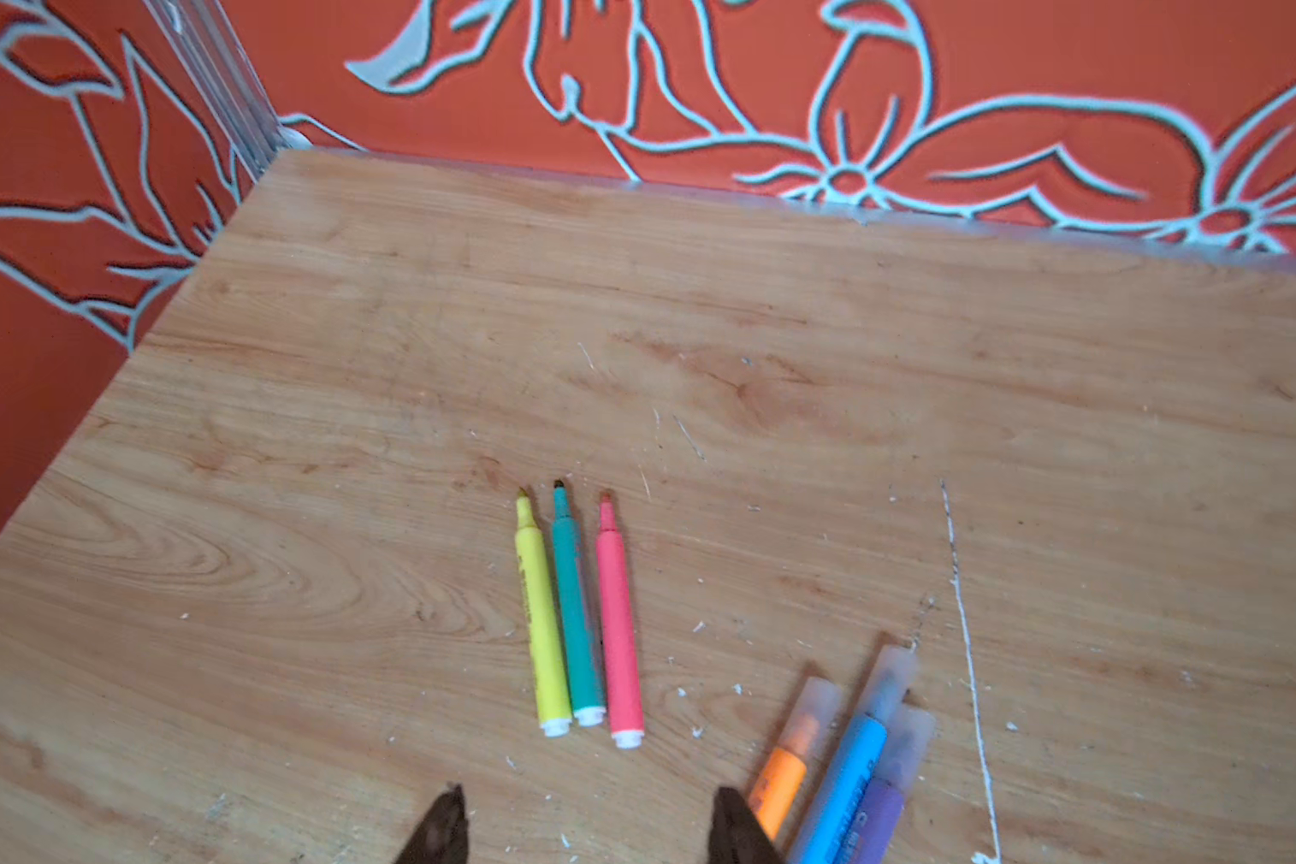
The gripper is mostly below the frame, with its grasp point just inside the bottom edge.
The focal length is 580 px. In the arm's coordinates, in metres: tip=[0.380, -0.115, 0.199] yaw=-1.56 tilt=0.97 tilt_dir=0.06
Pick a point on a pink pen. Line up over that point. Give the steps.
Pink pen: pixel (625, 714)
Spot straight below the gripper: (600, 832)
Error right in the image ≈ 0.013 m
Error up in the image ≈ 0.045 m
Image right, in the arm's axes = (cos(yaw), sin(yaw)) = (cos(-1.56), sin(-1.56)) = (0.011, -1.000)
Image up, in the arm's axes = (-sin(yaw), cos(yaw)) = (1.000, 0.011)
Move = error right × image right + error up × image up = 0.013 × (0.011, -1.000) + 0.045 × (1.000, 0.011) = (0.045, -0.013) m
Goal = tip + move = (0.380, -0.115) + (0.045, -0.013) = (0.425, -0.128) m
Length of the move = √(0.045² + (-0.013)²) = 0.047 m
Already lined up (within 0.02 m)? 0.047 ≥ 0.02, so no
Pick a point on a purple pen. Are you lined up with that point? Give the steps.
Purple pen: pixel (911, 724)
Spot straight below the gripper: (600, 832)
Error right in the image ≈ 0.137 m
Error up in the image ≈ 0.038 m
Image right, in the arm's axes = (cos(yaw), sin(yaw)) = (cos(-1.56), sin(-1.56)) = (0.011, -1.000)
Image up, in the arm's axes = (-sin(yaw), cos(yaw)) = (1.000, 0.011)
Move = error right × image right + error up × image up = 0.137 × (0.011, -1.000) + 0.038 × (1.000, 0.011) = (0.040, -0.137) m
Goal = tip + move = (0.380, -0.115) + (0.040, -0.137) = (0.420, -0.252) m
Length of the move = √(0.040² + (-0.137)²) = 0.143 m
Lined up (within 0.02 m)? 0.143 ≥ 0.02, so no
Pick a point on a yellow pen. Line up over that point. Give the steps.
Yellow pen: pixel (529, 540)
Spot straight below the gripper: (600, 832)
Error right in the image ≈ -0.034 m
Error up in the image ≈ 0.129 m
Image right, in the arm's axes = (cos(yaw), sin(yaw)) = (cos(-1.56), sin(-1.56)) = (0.011, -1.000)
Image up, in the arm's axes = (-sin(yaw), cos(yaw)) = (1.000, 0.011)
Move = error right × image right + error up × image up = -0.034 × (0.011, -1.000) + 0.129 × (1.000, 0.011) = (0.129, 0.035) m
Goal = tip + move = (0.380, -0.115) + (0.129, 0.035) = (0.509, -0.080) m
Length of the move = √(0.129² + 0.035²) = 0.134 m
Already lined up (within 0.02 m)? 0.134 ≥ 0.02, so no
